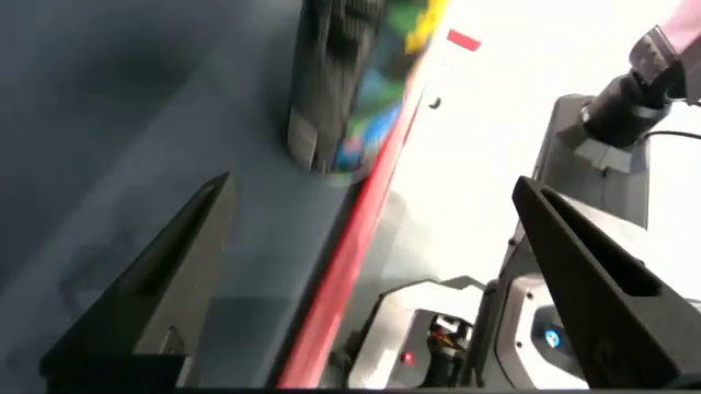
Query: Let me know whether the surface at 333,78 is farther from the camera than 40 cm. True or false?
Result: false
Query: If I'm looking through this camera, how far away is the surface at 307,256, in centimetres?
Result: 21.7
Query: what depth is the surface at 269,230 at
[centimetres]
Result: 21.8
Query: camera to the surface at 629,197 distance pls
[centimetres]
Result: 49.9
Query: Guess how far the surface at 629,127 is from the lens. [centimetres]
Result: 48.5
